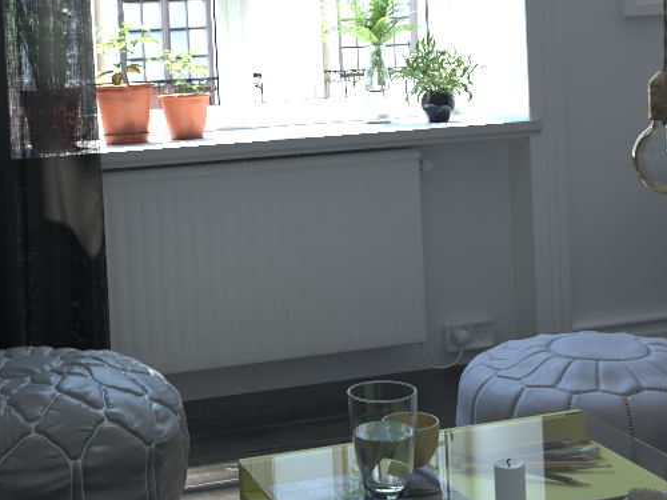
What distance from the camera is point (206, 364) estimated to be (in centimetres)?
345

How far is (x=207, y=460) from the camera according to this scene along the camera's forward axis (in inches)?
120

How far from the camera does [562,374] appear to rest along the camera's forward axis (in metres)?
2.41

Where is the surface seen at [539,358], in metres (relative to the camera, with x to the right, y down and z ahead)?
(0.42, 0.21, 2.49)

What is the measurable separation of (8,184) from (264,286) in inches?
33.3

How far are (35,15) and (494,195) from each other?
5.19ft

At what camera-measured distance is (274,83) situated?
12.7 feet

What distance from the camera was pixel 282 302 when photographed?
11.5 feet

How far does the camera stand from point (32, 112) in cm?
304

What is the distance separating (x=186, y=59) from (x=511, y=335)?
1.37 m

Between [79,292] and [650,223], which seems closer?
[79,292]

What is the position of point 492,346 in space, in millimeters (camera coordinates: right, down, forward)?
(499, 296, 3842)

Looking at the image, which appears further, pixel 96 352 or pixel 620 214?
pixel 620 214

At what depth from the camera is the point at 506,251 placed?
12.6 feet

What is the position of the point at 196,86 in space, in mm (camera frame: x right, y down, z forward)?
(-416, -499, 3545)

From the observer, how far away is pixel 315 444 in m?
3.15

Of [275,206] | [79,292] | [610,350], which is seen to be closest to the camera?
[610,350]

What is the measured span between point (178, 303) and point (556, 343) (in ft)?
4.07

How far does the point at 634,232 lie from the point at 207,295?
55.2 inches

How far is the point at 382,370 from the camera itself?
3754mm

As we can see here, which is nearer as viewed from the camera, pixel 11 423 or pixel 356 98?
pixel 11 423

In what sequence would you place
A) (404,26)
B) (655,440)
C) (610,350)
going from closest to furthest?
1. (655,440)
2. (610,350)
3. (404,26)

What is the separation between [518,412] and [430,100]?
1.57m
